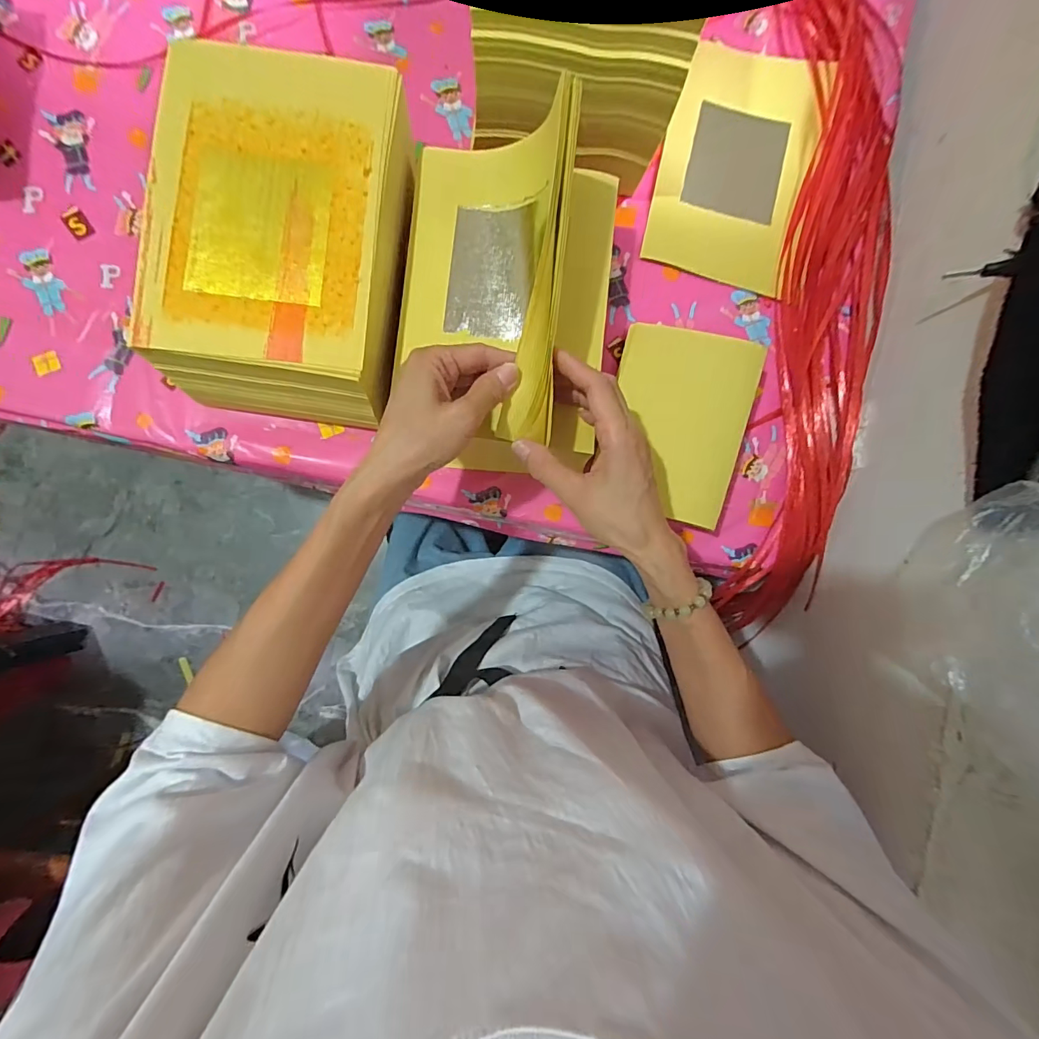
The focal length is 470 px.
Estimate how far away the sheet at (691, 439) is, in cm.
41.2
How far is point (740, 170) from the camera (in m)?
0.448
